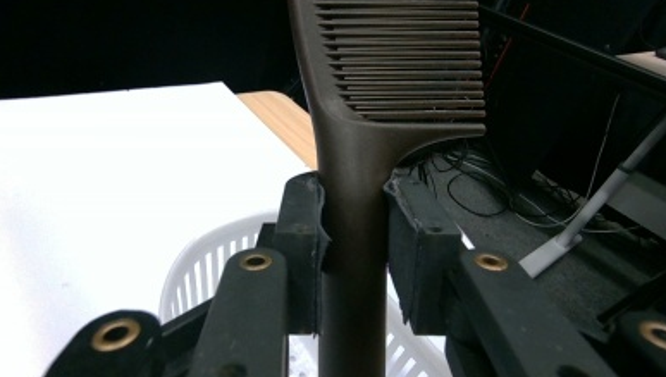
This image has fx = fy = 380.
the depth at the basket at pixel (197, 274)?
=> About 17.1 cm from the camera.
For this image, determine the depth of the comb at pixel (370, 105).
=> Depth: 9.6 cm.
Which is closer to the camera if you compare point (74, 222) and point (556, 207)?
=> Looks like point (74, 222).
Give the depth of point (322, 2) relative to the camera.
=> Looks like 9.5 cm.
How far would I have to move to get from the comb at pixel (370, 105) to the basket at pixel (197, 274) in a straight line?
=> The distance is about 12.1 cm.
